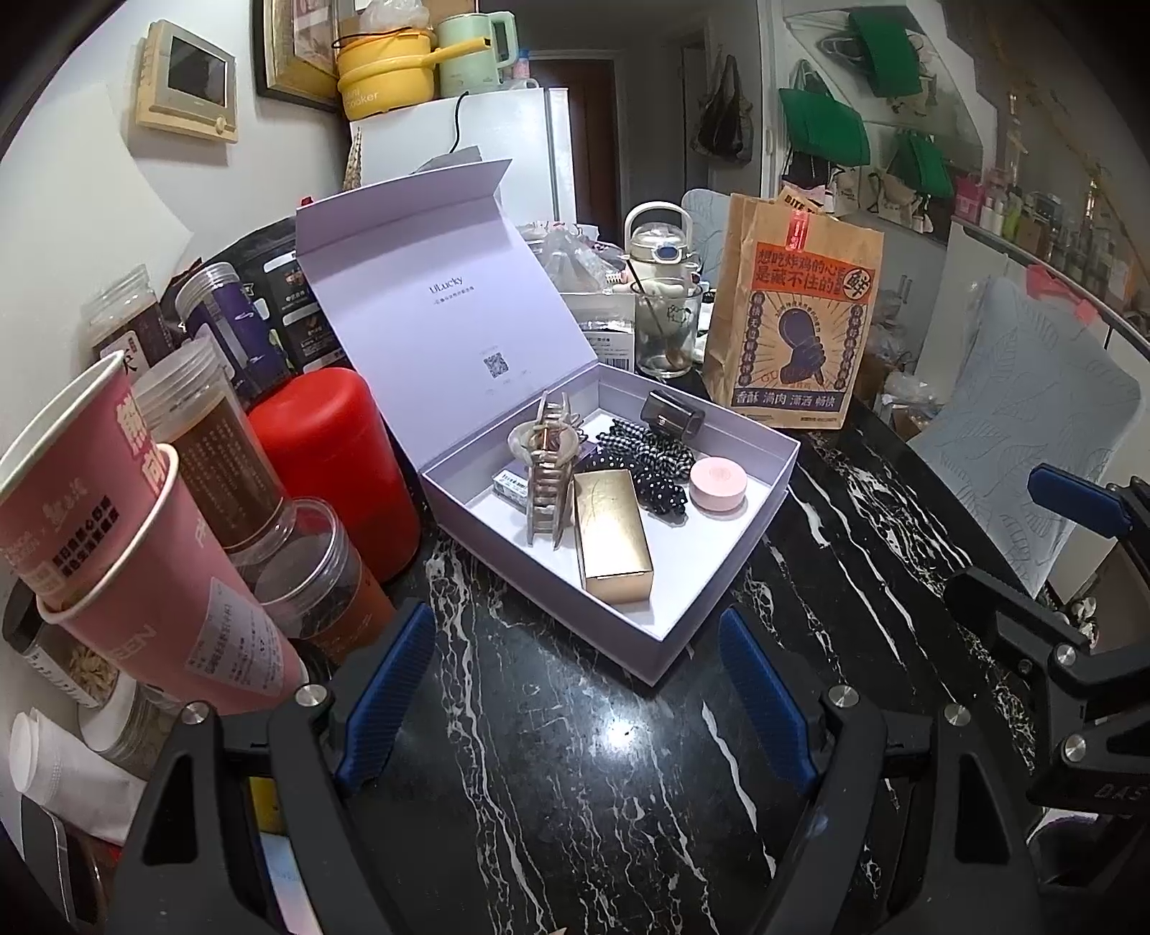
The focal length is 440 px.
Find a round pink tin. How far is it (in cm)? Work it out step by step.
Position in the image: (717, 485)
Opposite edges: (688, 481), (746, 491)
Span in the image = √((746 - 688)² + (491 - 481)²) = 59 px
True span ≈ 4.9 cm
Depth = focal length · true span / span in the image = 440 · 4.9 / 59 = 36.5 cm
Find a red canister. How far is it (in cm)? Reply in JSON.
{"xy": [338, 460], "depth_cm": 24.8}
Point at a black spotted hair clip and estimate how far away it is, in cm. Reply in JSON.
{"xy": [658, 489], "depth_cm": 34.9}
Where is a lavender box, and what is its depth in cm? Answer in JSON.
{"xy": [686, 626], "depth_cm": 24.8}
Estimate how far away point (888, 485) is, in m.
0.370
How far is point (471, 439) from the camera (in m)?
0.357
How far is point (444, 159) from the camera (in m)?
0.461
